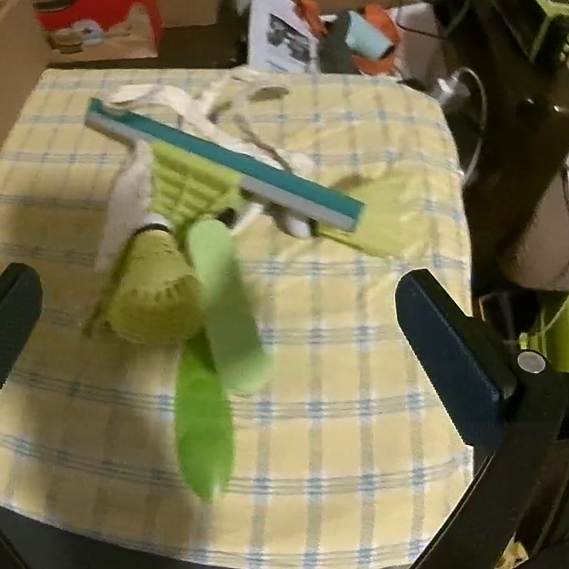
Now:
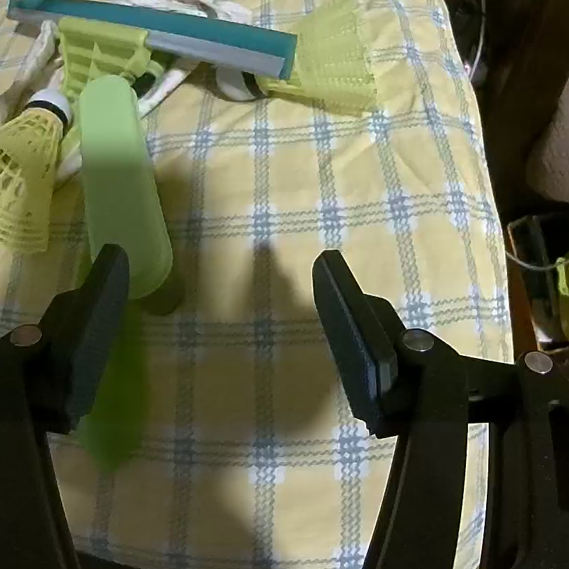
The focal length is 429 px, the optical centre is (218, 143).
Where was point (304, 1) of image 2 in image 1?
[348, 143]
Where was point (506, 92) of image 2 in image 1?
[493, 196]
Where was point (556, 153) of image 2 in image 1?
[528, 250]
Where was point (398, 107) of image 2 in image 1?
[414, 251]
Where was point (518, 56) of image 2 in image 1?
[507, 170]
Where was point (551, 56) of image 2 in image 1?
[535, 175]
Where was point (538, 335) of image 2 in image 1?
hidden
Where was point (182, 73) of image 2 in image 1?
[258, 208]
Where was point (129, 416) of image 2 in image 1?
[224, 465]
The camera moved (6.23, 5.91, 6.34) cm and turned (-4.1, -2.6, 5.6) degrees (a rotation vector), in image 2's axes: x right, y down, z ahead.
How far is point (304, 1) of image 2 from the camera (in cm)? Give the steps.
In image 1: (348, 143)
Lens distortion: too large to triangulate
Depth by eye ≈ 26.8 cm
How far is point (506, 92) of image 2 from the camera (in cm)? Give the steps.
In image 1: (493, 196)
Lens distortion: too large to triangulate
Depth by eye ≈ 40.1 cm
